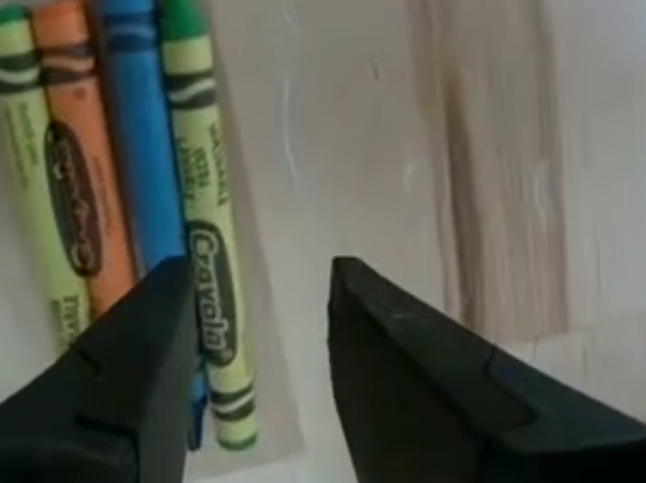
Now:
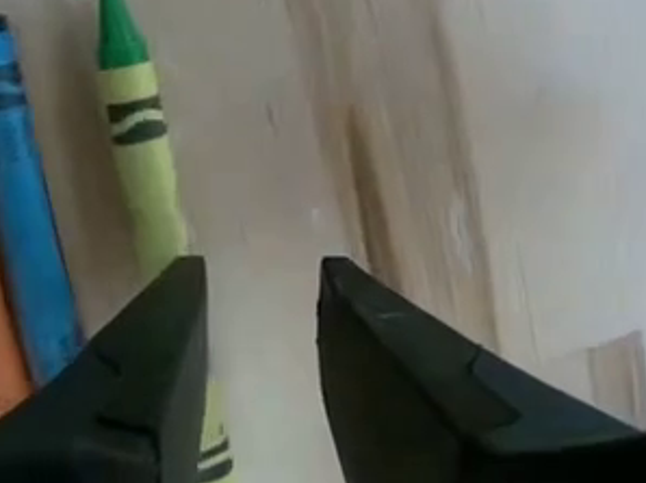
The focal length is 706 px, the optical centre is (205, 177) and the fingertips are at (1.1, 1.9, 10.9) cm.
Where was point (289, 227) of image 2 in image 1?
[384, 177]
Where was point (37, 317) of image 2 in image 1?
[153, 241]
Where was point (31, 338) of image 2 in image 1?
[144, 260]
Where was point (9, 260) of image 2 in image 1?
[131, 189]
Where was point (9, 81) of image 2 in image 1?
[147, 25]
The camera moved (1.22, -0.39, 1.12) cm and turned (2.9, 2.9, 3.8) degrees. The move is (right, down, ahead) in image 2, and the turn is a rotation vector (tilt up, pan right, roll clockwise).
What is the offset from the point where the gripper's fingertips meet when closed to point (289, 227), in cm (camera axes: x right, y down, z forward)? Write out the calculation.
In image 1: (384, 177)
Lens distortion: small
With the camera's turn undone = (384, 177) rotated by (-2.9, -2.9, -3.8) degrees = (347, 202)
Disparity in x = 347 - 289 = 58 px
Pixels from centre = 347 - 205 = 142 px
Depth = (focal length · move right - pixels from centre · move ahead) / disparity = (706 · 1.22 - 142 · 1.12) / 58 = (861.32 - 159.04) / 58 = 702.28 / 58 = 12.1 cm
Right of the camera = (x - centre x) · depth / focal length = (289 - 205) · 12.1 / 706 = 1.4 cm
Down from the camera = (y - centre y) · depth / focal length = (227 - 177) · 12.1 / 706 = 0.9 cm
Offset = (right, down, depth) - fingertips = (1.4, 0.9, 12.1) - (1.1, 1.9, 10.9) = (0.3, -1.0, 1.2) cm
Would closing now pinch that exact spot? maybe
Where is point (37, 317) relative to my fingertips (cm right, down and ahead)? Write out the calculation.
In image 1: (153, 241)
Lens distortion: small
With the camera's turn undone = (153, 241) rotated by (-2.9, -2.9, -3.8) degrees = (122, 282)
Disparity in x = 122 - 37 = 85 px
Pixels from centre = 122 - 205 = -83 px
Depth = (focal length · move right - pixels from centre · move ahead) / disparity = (706 · 1.22 - (-83) · 1.12) / 85 = (861.32 - (-92.96)) / 85 = 954.28 / 85 = 11.2 cm
Right of the camera = (x - centre x) · depth / focal length = (37 - 205) · 11.2 / 706 = -2.7 cm
Down from the camera = (y - centre y) · depth / focal length = (317 - 177) · 11.2 / 706 = 2.2 cm
Offset = (right, down, depth) - fingertips = (-2.7, 2.2, 11.2) - (1.1, 1.9, 10.9) = (-3.8, 0.3, 0.3) cm
Would closing now pinch that exact spot? maybe
